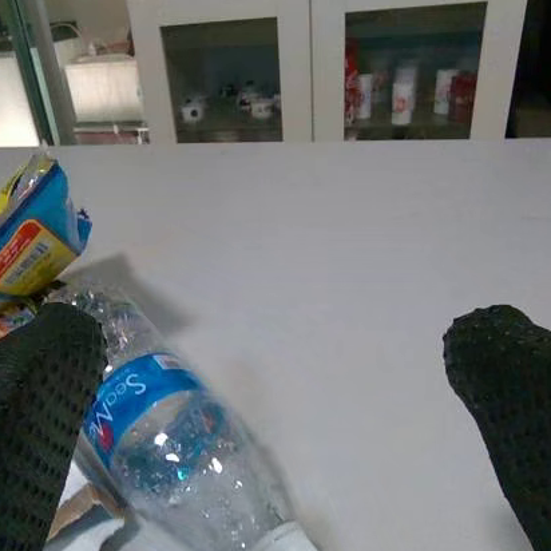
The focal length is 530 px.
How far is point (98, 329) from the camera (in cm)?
10.2
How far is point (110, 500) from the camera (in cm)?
19.7
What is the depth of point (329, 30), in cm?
91.0
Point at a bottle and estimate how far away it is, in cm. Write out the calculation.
Location: (178, 456)
Endpoints: (122, 494), (222, 405)
Span in the image = √((222 - 122)² + (494 - 405)²) = 134 px
Actual span ≈ 4.7 cm
Distance = focal length · actual span / span in the image = 530 · 4.7 / 134 = 18.6 cm
